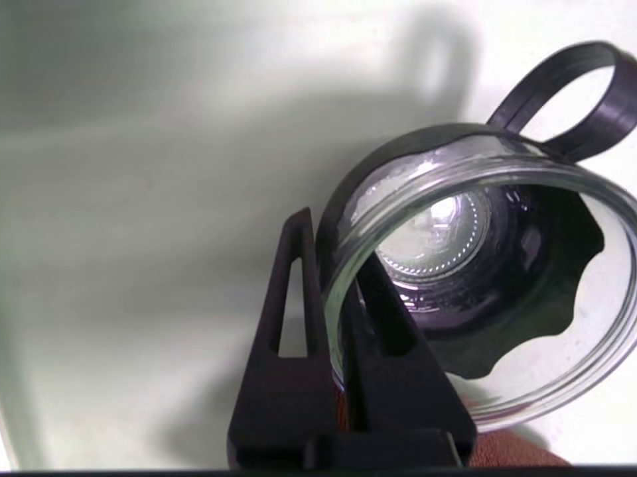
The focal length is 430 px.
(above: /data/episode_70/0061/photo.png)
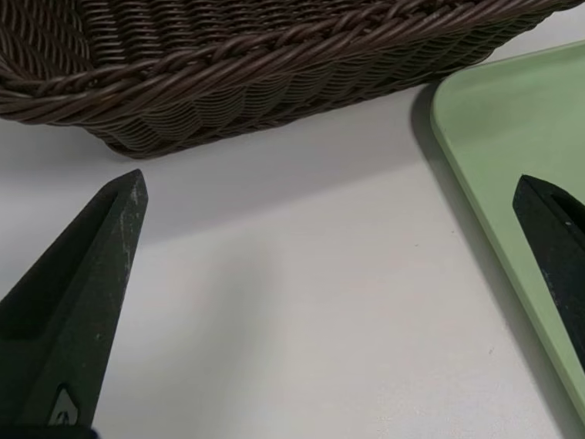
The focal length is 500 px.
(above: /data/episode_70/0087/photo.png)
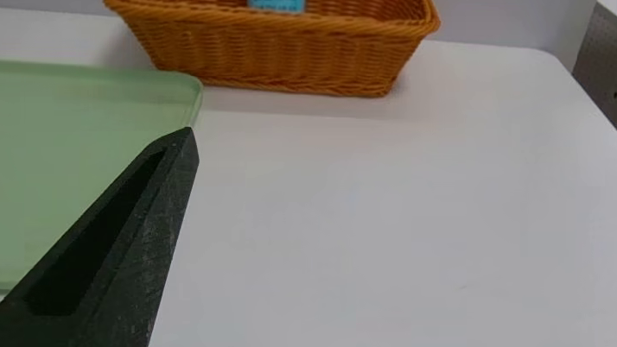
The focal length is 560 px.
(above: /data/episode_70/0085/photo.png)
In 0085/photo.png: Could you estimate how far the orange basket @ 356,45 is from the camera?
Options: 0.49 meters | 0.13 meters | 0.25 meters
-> 0.49 meters
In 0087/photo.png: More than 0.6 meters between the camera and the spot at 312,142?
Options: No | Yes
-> No
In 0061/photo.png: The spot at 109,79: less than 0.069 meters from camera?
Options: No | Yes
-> No
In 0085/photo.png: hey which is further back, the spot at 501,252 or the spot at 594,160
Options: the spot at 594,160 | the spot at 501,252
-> the spot at 594,160
